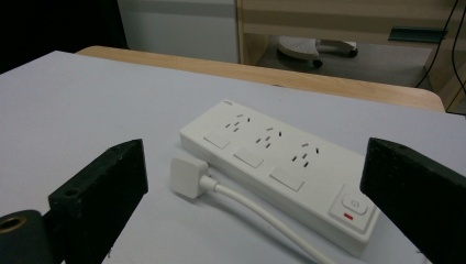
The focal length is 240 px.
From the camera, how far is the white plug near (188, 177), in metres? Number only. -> 0.226
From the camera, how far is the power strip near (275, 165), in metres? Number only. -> 0.232
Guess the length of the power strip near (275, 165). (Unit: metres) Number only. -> 0.208
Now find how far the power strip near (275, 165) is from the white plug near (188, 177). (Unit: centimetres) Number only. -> 8.4
